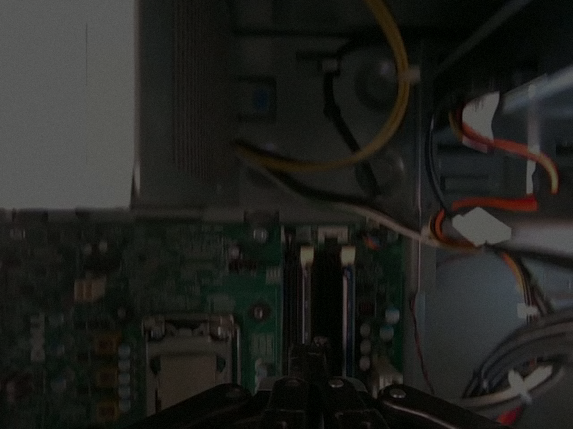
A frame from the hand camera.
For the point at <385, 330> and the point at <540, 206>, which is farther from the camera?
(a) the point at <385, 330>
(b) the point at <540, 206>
(a) the point at <385, 330>
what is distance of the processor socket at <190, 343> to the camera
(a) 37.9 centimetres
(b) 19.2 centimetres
(b) 19.2 centimetres
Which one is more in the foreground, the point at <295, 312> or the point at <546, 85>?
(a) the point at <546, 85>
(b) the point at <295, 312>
(a) the point at <546, 85>
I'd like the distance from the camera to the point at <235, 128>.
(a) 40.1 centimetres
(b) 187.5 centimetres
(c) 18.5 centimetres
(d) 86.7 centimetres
(c) 18.5 centimetres
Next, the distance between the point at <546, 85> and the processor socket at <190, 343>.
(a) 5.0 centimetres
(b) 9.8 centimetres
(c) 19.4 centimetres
(c) 19.4 centimetres
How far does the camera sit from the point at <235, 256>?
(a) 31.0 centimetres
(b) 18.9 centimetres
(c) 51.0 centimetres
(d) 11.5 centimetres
(b) 18.9 centimetres
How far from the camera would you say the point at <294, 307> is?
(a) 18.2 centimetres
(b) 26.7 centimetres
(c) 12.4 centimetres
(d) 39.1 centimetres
(a) 18.2 centimetres
